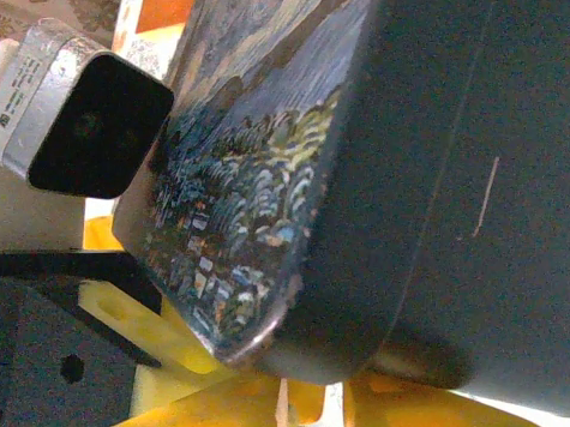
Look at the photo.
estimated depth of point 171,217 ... 10.6 cm
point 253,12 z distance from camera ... 10.4 cm
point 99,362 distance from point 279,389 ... 4.2 cm
